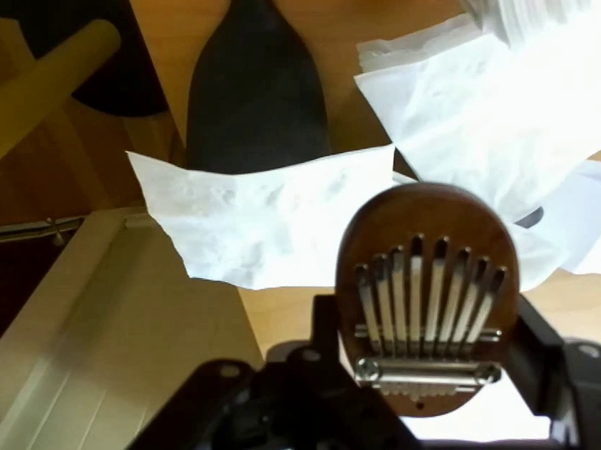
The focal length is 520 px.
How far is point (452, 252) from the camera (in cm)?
14.1
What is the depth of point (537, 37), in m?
0.24
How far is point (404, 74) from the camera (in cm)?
26.8
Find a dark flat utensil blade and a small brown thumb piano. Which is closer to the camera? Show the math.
Dark flat utensil blade: pixel (254, 100), depth ≈ 31.8 cm
Small brown thumb piano: pixel (425, 295), depth ≈ 14.7 cm
Comparison: 14.7 < 31.8
Closer to the camera: small brown thumb piano
